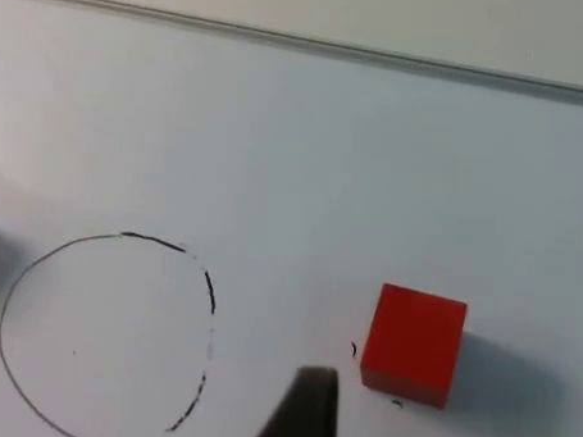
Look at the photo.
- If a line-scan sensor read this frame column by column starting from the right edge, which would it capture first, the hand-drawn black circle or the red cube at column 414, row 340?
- The red cube
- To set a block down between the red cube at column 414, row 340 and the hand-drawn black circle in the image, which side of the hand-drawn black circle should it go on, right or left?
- Right
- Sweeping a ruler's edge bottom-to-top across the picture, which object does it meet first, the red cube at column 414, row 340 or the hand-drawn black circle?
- The red cube
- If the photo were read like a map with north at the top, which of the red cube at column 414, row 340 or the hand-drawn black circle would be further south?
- The red cube
